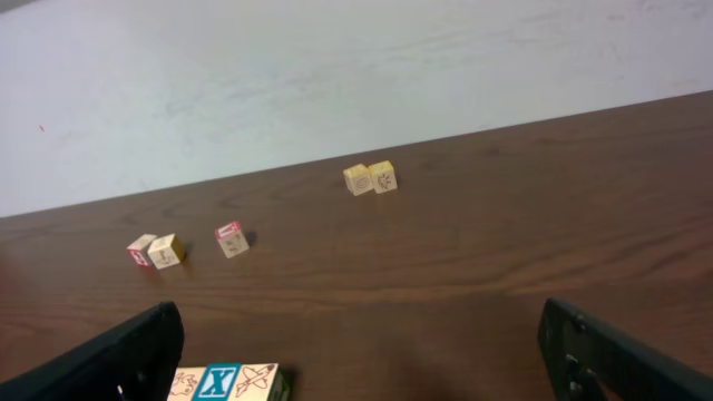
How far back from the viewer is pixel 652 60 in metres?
0.484

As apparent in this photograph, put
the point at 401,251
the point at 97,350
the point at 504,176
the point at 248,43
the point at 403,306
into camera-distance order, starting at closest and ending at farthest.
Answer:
1. the point at 97,350
2. the point at 403,306
3. the point at 401,251
4. the point at 504,176
5. the point at 248,43

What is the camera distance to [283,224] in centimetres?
48.1

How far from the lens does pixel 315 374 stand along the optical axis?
0.916 feet

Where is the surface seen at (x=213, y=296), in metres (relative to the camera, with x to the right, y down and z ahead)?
(-0.151, 0.106, 0.390)

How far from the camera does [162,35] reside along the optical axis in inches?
21.91

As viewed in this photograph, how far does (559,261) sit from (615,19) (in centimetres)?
36.5

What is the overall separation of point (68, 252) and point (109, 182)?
18.9 centimetres

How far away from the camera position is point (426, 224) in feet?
1.331

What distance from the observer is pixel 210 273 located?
42.8 centimetres

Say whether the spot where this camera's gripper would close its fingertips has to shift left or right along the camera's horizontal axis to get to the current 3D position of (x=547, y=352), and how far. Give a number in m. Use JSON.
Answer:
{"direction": "right", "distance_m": 0.048}

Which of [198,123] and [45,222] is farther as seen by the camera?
[45,222]

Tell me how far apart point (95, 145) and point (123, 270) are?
1.076 feet

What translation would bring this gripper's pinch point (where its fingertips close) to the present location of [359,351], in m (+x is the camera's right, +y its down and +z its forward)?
(0.005, 0.087, 0.193)

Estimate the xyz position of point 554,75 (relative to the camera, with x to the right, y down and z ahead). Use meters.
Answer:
(0.286, -0.176, 0.510)

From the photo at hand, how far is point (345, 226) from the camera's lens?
44.0cm

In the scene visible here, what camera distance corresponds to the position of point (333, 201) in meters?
0.501

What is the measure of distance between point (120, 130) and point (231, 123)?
0.217 metres

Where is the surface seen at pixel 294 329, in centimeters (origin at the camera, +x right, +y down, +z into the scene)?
(-5.3, 11.7, 32.4)

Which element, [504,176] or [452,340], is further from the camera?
[504,176]

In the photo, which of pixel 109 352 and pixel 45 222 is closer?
pixel 109 352

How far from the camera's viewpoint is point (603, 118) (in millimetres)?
511

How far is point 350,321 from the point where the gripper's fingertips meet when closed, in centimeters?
23.3

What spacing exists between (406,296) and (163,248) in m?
0.306

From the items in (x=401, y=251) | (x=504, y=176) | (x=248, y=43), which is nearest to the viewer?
(x=401, y=251)

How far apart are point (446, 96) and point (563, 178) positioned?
0.212 m

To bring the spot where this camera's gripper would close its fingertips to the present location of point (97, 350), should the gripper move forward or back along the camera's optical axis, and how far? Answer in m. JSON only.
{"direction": "back", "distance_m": 0.025}
